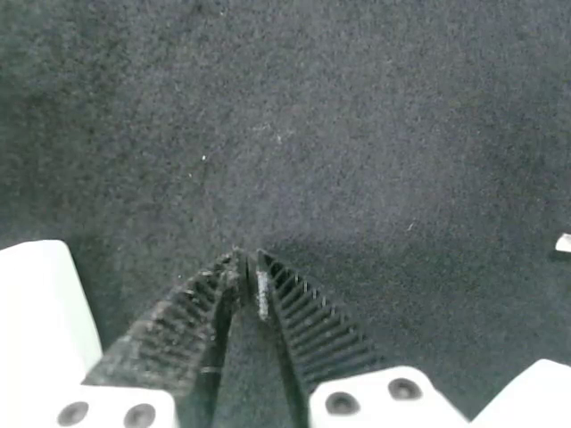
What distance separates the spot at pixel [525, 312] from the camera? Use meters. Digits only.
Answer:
0.15
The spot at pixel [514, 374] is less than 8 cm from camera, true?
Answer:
No.
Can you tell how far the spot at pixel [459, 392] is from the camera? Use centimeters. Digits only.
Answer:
14
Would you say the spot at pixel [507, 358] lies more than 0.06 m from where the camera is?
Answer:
Yes.
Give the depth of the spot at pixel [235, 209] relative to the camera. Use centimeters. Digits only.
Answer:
14
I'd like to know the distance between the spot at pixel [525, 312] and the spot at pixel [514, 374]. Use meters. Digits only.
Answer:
0.02
